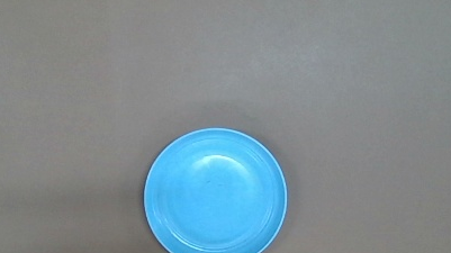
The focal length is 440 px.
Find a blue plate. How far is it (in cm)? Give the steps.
Location: (216, 189)
Opposite edges: (144, 198), (286, 198)
Span in the image = 286 - 144 = 142 px
True span ~ 19.5 cm
Distance = focal length * true span / span in the image = 440 * 19.5 / 142 = 60.4 cm
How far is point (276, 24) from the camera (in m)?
0.58
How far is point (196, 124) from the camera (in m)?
0.61
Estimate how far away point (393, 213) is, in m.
0.62
